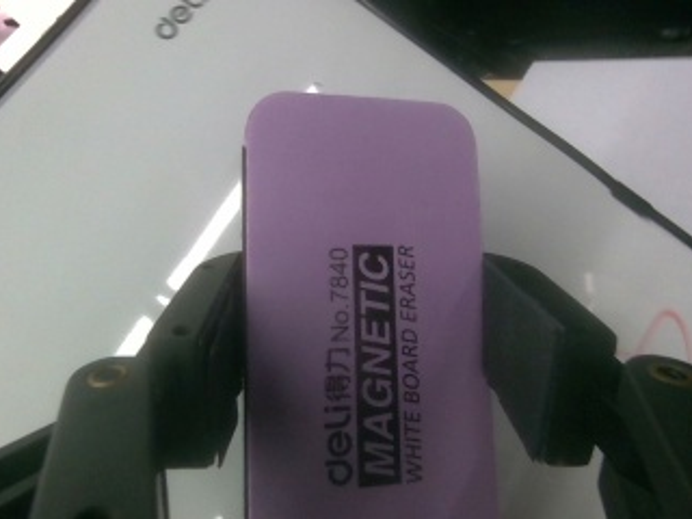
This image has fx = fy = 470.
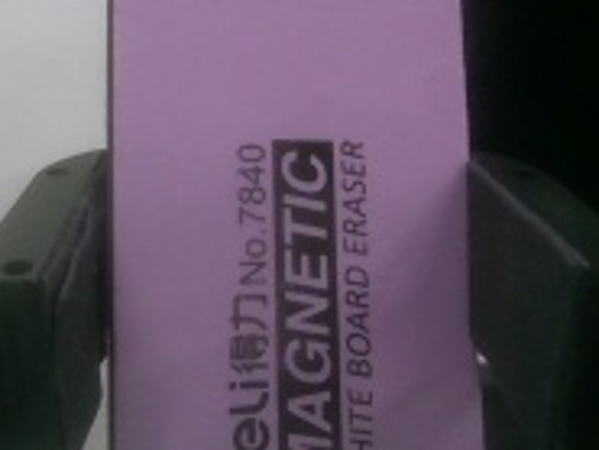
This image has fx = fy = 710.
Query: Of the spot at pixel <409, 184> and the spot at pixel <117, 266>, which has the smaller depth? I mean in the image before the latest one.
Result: The spot at pixel <409, 184>.
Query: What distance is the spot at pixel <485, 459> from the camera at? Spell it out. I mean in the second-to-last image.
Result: Nine centimetres.
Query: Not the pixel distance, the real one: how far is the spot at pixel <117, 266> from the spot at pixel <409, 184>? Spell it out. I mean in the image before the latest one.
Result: Eight centimetres.
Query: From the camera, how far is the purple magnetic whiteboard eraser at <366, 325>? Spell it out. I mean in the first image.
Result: Nine centimetres.
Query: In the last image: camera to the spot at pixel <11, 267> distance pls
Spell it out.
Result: Seven centimetres.
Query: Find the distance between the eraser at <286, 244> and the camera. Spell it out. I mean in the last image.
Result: Nine centimetres.
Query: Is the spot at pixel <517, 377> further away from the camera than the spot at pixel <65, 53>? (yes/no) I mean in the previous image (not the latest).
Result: No.
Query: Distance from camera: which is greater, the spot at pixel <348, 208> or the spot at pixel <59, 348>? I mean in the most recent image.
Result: The spot at pixel <348, 208>.
